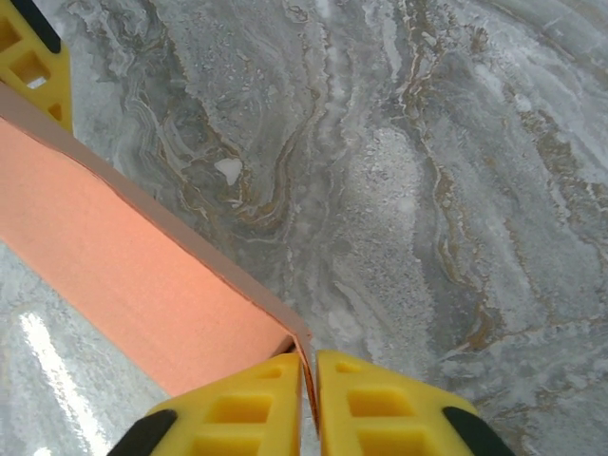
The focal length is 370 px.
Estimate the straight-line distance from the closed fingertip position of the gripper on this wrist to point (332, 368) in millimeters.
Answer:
15

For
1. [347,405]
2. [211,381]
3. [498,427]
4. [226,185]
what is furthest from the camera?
[226,185]

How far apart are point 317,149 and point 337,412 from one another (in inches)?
8.99

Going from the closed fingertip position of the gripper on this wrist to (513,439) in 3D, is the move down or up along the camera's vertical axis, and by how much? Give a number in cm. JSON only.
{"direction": "down", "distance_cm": 8.5}

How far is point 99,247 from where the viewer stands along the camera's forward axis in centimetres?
11.5

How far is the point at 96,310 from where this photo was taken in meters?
0.12

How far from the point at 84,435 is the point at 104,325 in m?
0.14

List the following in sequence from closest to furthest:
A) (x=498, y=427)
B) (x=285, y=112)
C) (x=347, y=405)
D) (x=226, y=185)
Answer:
(x=347, y=405)
(x=498, y=427)
(x=226, y=185)
(x=285, y=112)

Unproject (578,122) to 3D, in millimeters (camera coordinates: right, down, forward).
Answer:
(213, -83, 286)

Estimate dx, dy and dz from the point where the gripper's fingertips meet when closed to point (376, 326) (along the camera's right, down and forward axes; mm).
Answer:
(43, 25, 137)

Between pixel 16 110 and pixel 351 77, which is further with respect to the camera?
pixel 351 77

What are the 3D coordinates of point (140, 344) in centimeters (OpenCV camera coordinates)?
(-5.1, 3.6, 11.3)

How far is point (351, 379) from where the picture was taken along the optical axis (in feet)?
0.24

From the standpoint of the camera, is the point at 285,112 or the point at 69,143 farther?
the point at 285,112

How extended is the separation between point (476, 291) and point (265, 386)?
0.20 metres

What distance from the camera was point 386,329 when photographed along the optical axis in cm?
23.0

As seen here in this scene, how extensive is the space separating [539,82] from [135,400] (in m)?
0.37

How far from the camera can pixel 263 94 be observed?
28.9cm

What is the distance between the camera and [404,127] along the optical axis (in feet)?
0.92

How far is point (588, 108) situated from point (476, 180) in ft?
0.39

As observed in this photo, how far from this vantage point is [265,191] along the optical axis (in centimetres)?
26.1

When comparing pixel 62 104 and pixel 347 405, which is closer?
pixel 347 405

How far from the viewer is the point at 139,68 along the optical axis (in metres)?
0.30

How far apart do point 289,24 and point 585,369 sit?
33.2 centimetres

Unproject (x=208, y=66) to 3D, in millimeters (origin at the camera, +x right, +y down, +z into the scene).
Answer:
(-78, -130, 298)

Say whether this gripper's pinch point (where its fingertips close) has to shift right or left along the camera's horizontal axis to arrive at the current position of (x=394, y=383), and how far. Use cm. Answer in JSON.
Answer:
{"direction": "right", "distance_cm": 1.6}

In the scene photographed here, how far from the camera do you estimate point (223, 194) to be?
25.9 cm
